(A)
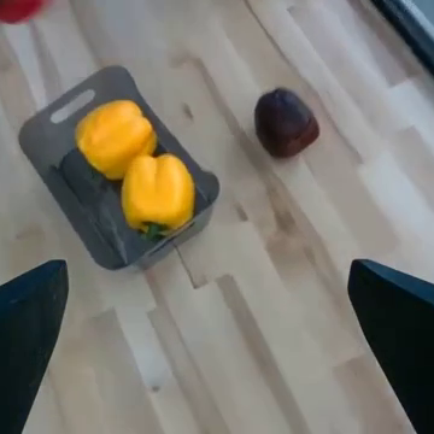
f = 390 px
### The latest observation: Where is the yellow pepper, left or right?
left

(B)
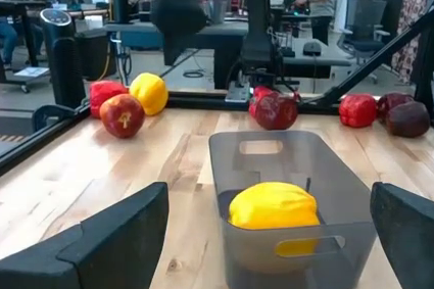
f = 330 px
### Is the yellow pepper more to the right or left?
left

